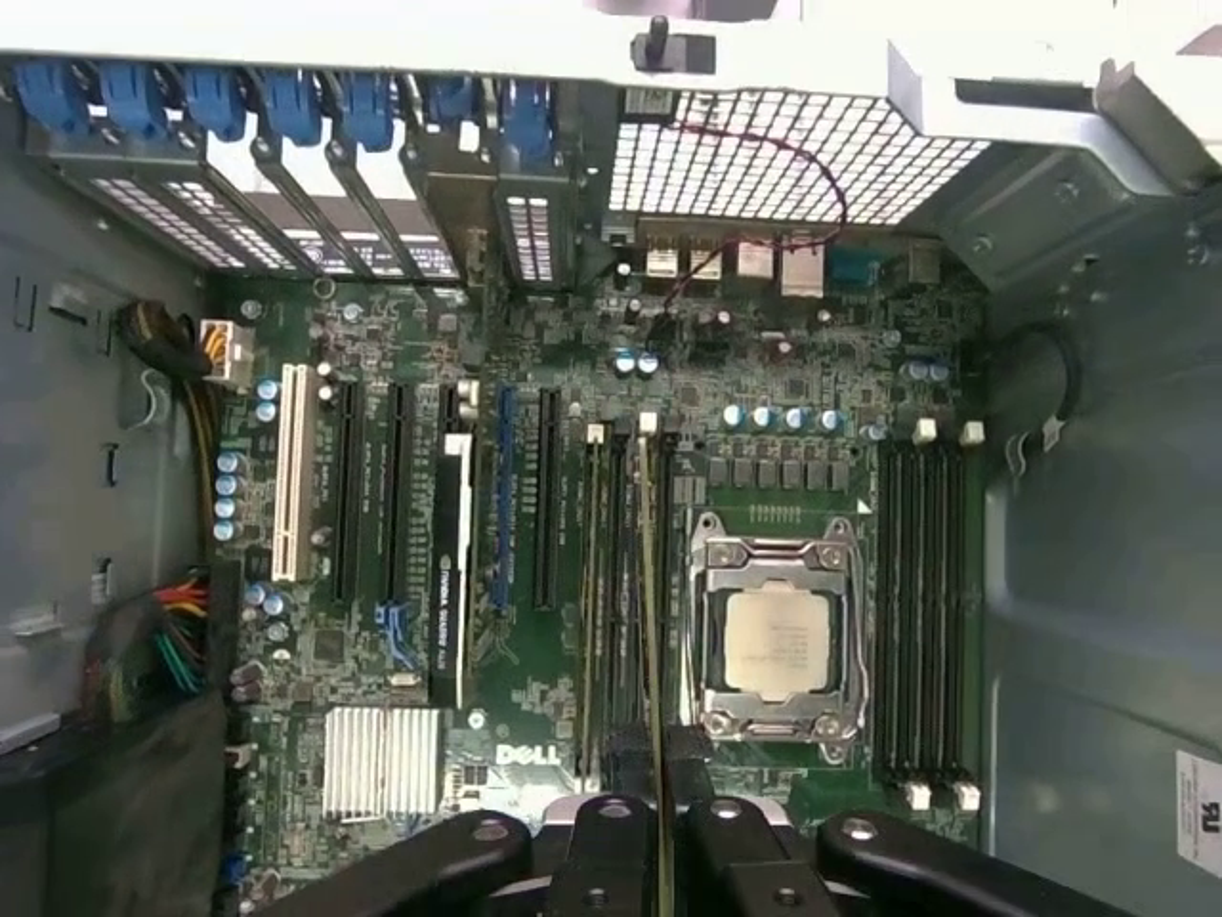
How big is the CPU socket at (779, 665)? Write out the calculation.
True size ~ 8.2 cm
Opposite edges: (779, 539), (779, 740)
Size in the image = 740 - 539 = 201 px
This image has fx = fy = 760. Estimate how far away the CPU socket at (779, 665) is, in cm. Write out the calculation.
Distance = focal length * true size / size in the image = 760 * 8.2 / 201 = 31.0 cm
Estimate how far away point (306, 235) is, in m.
0.266
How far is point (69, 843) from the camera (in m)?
0.197
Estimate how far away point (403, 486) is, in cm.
30.9
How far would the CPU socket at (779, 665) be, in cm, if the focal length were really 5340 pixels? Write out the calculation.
Distance = focal length * true size / size in the image = 5340 * 8.2 / 201 = 217.9 cm
